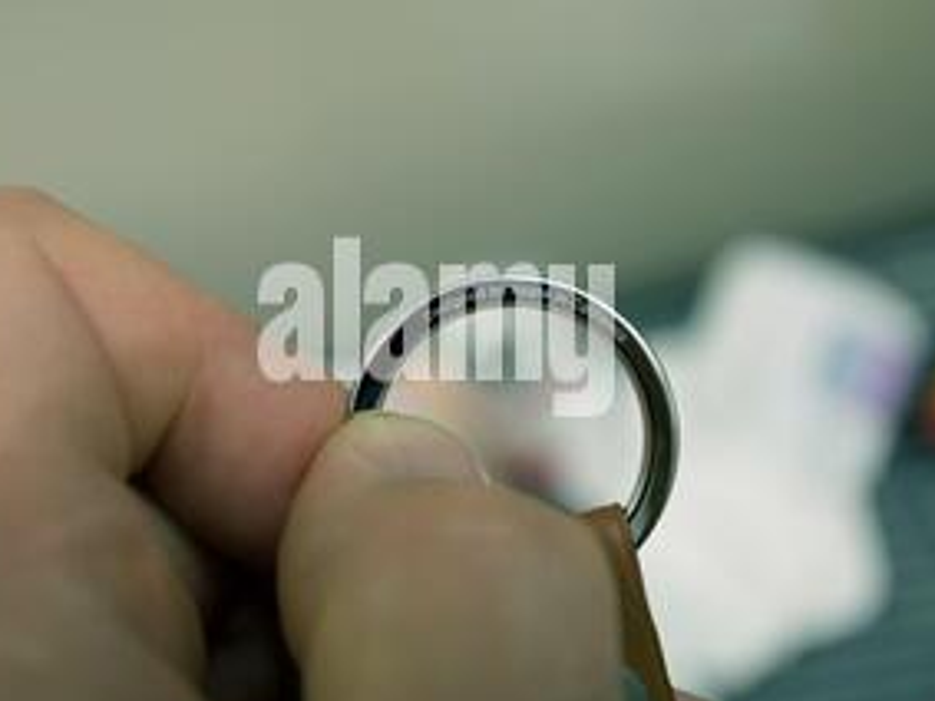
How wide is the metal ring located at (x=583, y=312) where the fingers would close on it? 1.1 inches
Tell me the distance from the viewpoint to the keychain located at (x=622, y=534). 7.9 inches
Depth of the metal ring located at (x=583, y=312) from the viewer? 8.8 inches
